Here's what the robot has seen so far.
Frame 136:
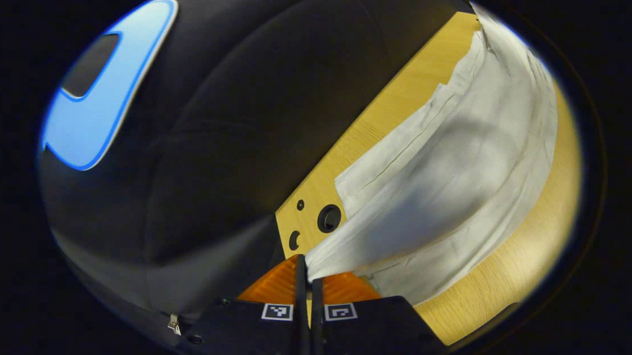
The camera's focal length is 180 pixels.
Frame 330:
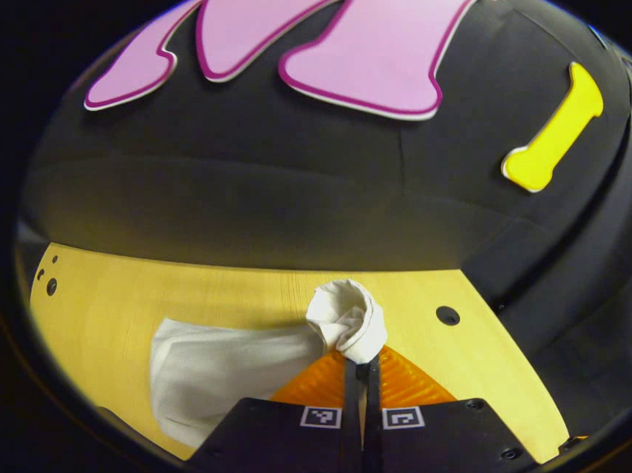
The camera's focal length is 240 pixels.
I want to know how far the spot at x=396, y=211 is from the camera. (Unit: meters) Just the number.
0.28
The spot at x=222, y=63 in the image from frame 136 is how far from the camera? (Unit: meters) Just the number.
0.13
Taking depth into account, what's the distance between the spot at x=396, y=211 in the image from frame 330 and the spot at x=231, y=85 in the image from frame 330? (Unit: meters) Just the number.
0.25
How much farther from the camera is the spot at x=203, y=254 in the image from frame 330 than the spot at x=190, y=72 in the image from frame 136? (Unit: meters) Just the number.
0.21
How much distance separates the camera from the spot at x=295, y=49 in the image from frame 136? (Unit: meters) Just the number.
0.16
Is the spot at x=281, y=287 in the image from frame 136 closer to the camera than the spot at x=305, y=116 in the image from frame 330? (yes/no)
yes
